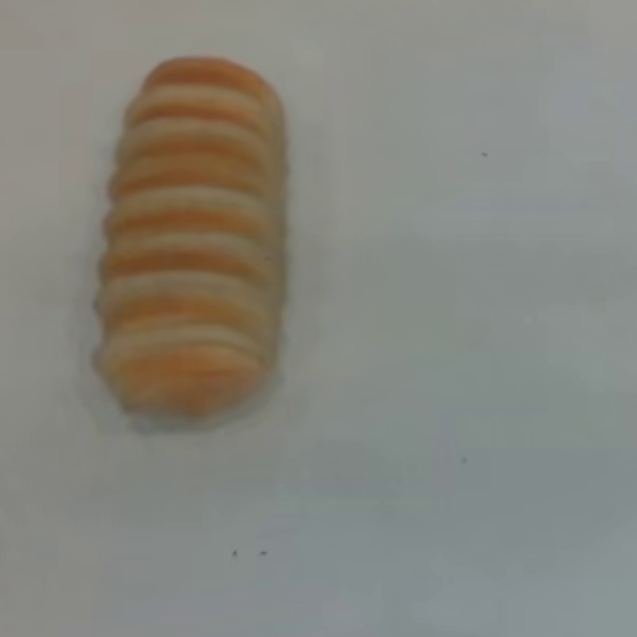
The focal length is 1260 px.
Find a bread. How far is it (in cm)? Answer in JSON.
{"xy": [191, 237], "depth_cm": 44.0}
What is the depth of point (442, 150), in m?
0.517
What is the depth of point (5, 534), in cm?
43.6
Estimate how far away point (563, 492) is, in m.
0.451
